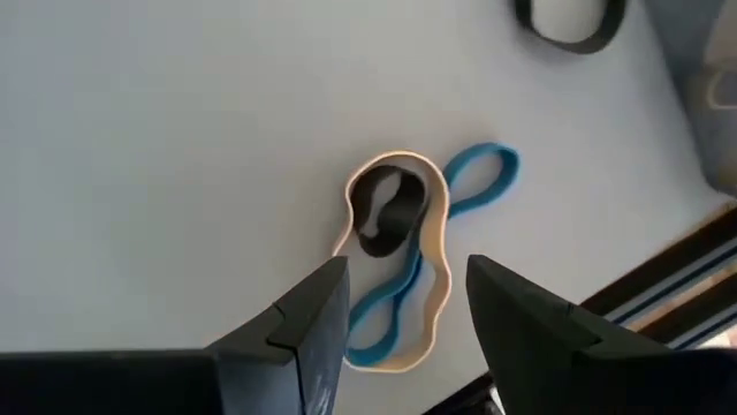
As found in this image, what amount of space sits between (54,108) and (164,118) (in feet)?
0.155

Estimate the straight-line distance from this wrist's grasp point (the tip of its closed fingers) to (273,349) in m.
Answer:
0.058

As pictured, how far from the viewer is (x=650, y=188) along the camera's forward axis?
0.789 feet

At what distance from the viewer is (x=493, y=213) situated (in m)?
0.227

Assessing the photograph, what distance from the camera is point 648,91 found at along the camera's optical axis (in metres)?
0.220

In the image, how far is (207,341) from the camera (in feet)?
0.728

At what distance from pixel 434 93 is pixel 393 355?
0.533 ft

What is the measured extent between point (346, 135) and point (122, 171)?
0.113m

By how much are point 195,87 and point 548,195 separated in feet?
0.677

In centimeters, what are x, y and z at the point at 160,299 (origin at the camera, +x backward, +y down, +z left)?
(-20.9, 5.1, 12.0)

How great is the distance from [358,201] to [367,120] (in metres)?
0.043

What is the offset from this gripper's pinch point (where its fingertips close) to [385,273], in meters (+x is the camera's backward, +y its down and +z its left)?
(-0.114, 0.020, 0.004)

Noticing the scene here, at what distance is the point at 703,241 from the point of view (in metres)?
0.253

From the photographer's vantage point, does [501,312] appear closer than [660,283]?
Yes

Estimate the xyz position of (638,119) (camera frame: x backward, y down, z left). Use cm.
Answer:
(-22.4, -5.4, -16.0)

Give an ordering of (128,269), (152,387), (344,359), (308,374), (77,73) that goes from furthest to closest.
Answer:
(344,359)
(128,269)
(77,73)
(308,374)
(152,387)

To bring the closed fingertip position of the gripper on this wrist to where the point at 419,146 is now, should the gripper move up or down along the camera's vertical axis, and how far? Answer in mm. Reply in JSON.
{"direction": "up", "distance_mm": 52}

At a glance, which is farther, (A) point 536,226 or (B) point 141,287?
(A) point 536,226

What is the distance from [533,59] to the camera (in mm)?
202

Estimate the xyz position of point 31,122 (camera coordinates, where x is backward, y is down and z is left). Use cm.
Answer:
(-17.3, -4.0, 16.0)

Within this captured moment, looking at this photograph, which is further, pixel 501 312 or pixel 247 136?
pixel 247 136

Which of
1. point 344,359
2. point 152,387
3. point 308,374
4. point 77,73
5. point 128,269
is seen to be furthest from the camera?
point 344,359

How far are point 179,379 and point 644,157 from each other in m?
0.277

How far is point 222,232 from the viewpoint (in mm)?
203

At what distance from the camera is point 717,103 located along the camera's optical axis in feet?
0.678

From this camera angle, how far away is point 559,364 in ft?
0.205

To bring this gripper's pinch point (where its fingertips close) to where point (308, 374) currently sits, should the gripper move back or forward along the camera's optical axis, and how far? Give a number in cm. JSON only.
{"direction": "back", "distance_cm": 4.3}
